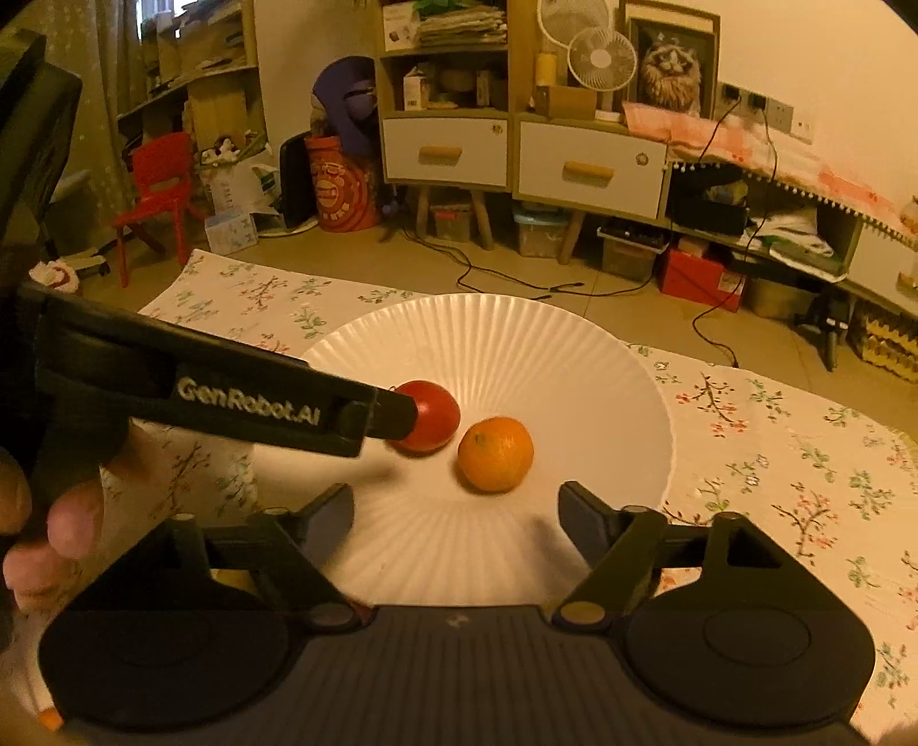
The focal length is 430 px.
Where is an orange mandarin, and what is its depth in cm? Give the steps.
Pixel: (496, 452)
Endpoints: (488, 494), (502, 416)
Apparent size = sqrt((502 - 488)^2 + (494 - 416)^2) = 79 px
Real size: about 4.0 cm
Distance from the camera = focal length * real size / apparent size = 430 * 4.0 / 79 = 21.8 cm
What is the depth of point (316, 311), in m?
0.358
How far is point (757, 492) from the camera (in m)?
0.205
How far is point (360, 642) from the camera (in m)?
0.050
